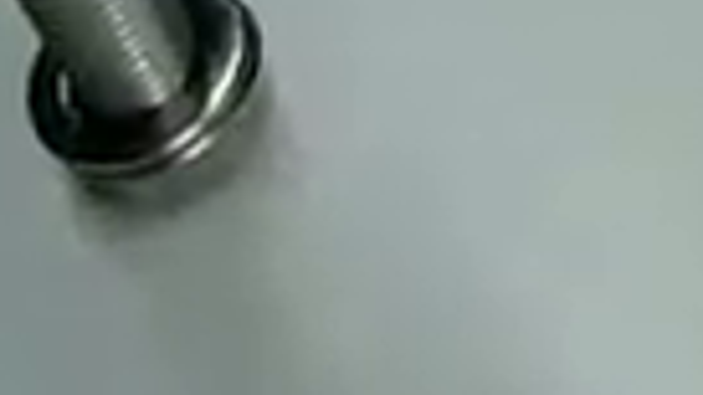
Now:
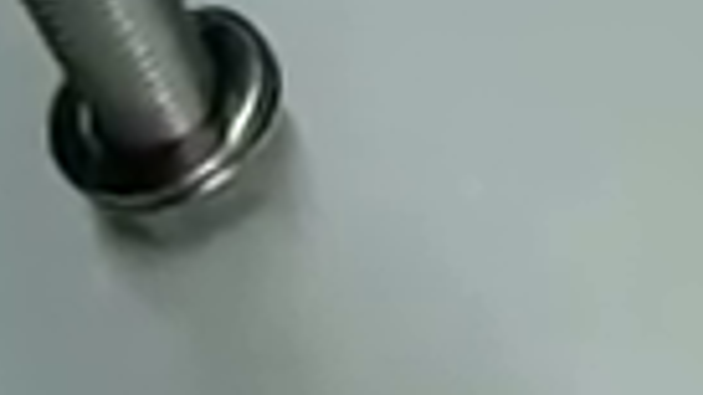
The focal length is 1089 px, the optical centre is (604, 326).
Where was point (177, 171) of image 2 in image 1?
[155, 139]
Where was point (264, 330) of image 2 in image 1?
[246, 303]
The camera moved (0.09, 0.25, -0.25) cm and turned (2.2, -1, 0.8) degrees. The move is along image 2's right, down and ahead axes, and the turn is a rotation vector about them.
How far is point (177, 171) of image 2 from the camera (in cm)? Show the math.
In image 1: (155, 139)
Lens distortion: too large to triangulate
Depth by eye ≈ 14.2 cm
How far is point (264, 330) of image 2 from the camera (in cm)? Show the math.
In image 1: (246, 303)
Lens distortion: too large to triangulate
Depth by eye ≈ 14.8 cm
